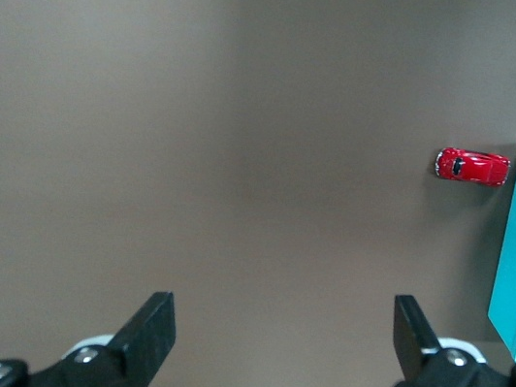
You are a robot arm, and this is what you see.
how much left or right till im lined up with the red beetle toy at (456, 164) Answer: Right: 20.1 centimeters.
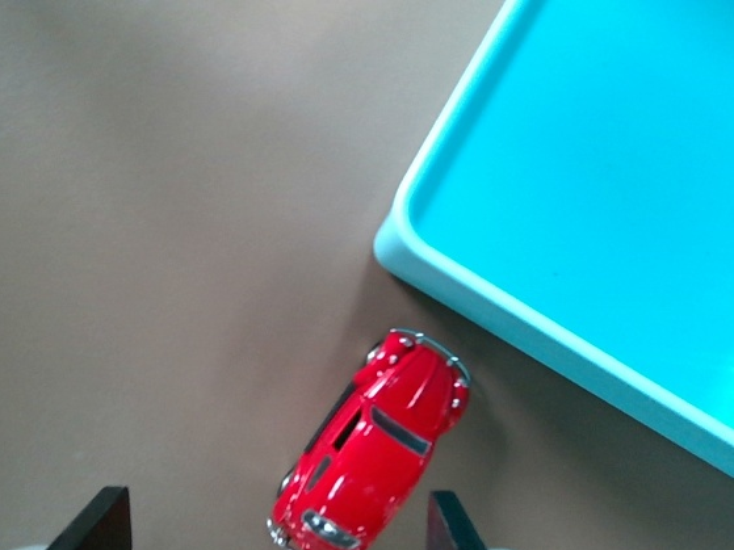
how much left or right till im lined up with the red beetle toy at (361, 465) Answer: Right: 2.4 centimeters.
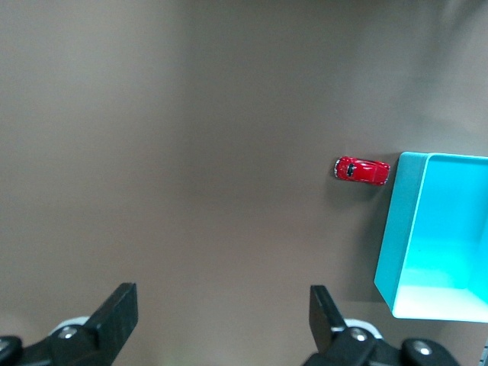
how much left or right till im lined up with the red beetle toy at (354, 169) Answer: Right: 20.4 centimeters.
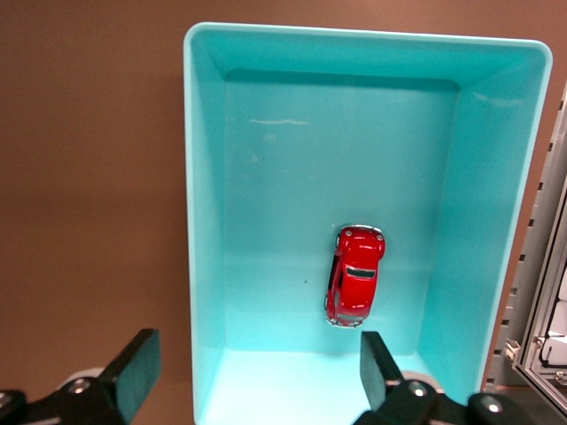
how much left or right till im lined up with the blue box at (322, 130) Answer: Right: 4.8 centimeters.
